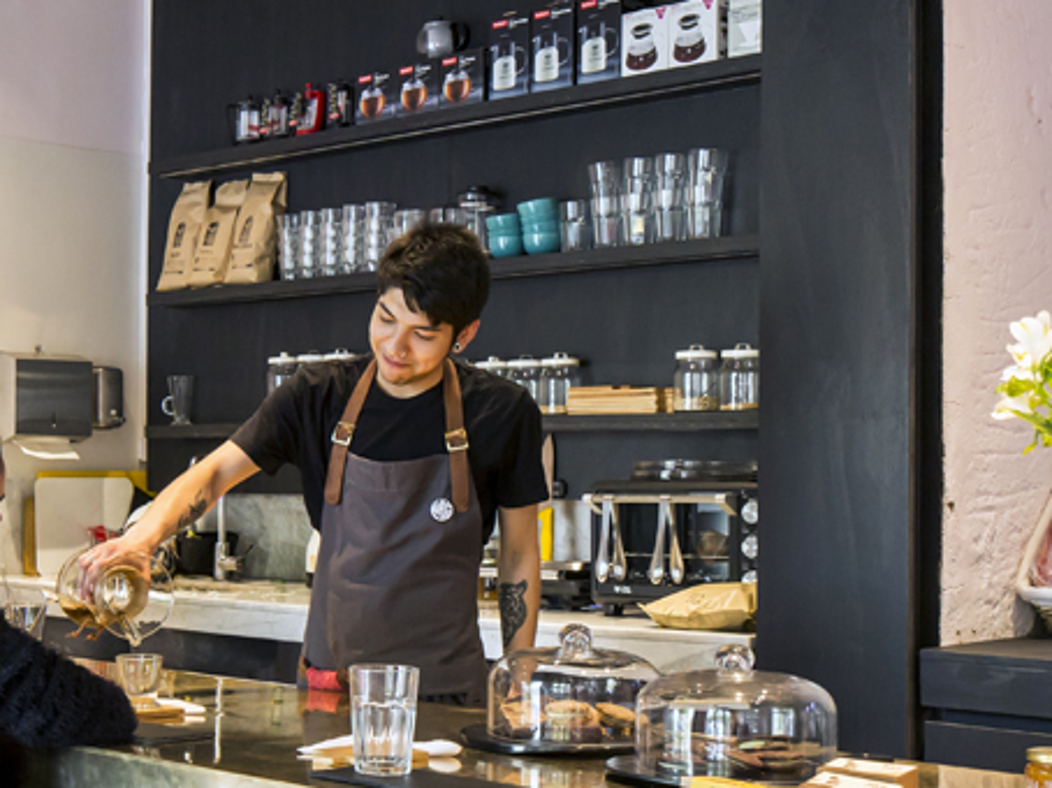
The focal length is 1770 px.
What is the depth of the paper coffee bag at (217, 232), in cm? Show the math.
Opposite edges: (230, 180), (205, 285)
Actual size ≈ 36.3 cm
Apparent size = √((230 - 205)² + (285 - 180)²) = 108 px
Distance = focal length × actual size / apparent size = 1770 × 36.3 / 108 = 594.9 cm
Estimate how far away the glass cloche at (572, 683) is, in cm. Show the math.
Opposite edges: (488, 676), (658, 676)
Actual size ≈ 21.8 cm
Apparent size = 658 - 488 = 170 px
Distance = focal length × actual size / apparent size = 1770 × 21.8 / 170 = 227.0 cm
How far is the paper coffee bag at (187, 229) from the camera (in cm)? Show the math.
Opposite edges: (197, 181), (170, 290)
Actual size ≈ 38.2 cm
Apparent size = √((197 - 170)² + (290 - 181)²) = 112 px
Distance = focal length × actual size / apparent size = 1770 × 38.2 / 112 = 603.7 cm
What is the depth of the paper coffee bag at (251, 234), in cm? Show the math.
Opposite edges: (264, 172), (248, 283)
Actual size ≈ 36.8 cm
Apparent size = √((264 - 248)² + (283 - 172)²) = 112 px
Distance = focal length × actual size / apparent size = 1770 × 36.8 / 112 = 581.6 cm
